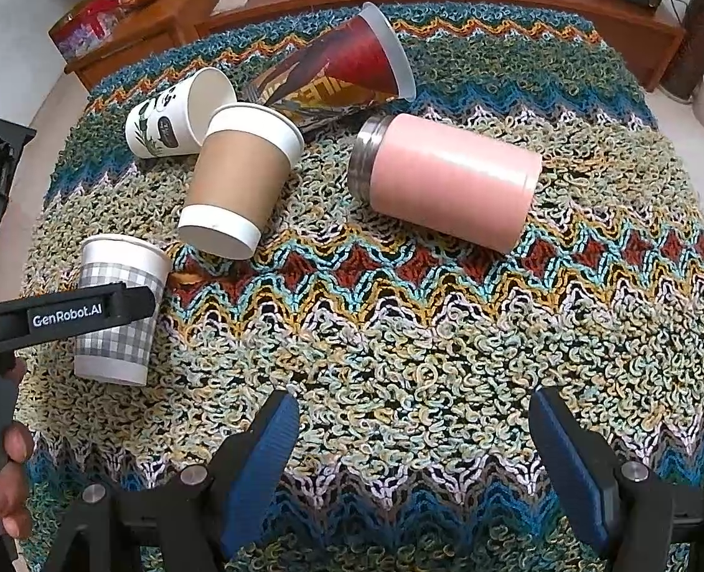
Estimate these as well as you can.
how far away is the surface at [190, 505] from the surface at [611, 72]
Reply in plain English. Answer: Approximately 18.1 inches.
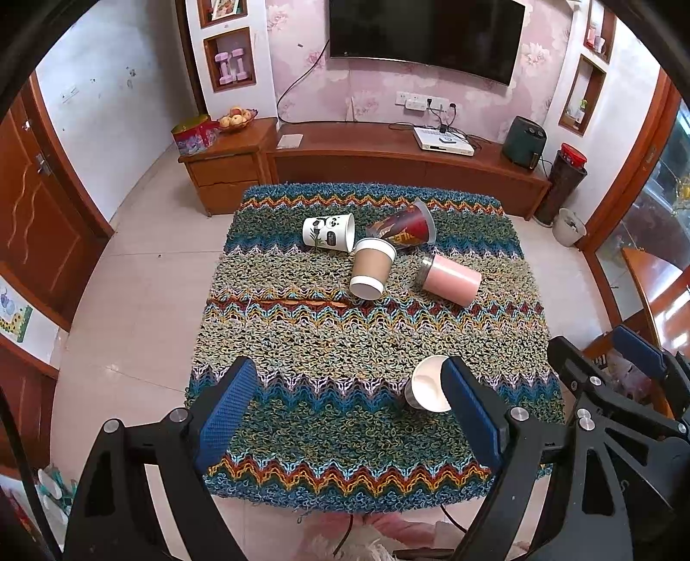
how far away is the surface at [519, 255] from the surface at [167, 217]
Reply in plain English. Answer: Approximately 79.4 inches.
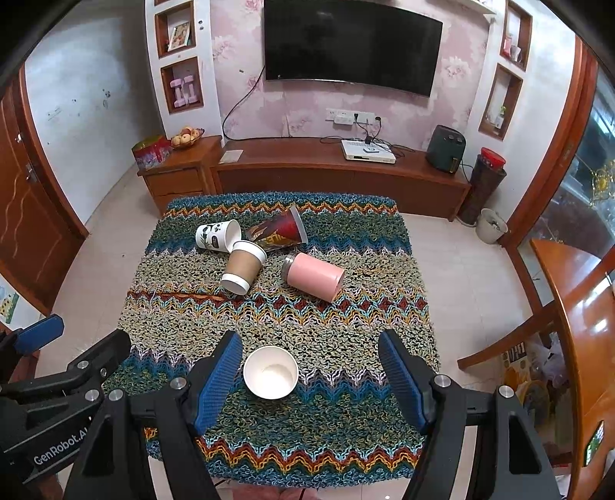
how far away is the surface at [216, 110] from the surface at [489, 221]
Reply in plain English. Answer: Approximately 83.6 inches.
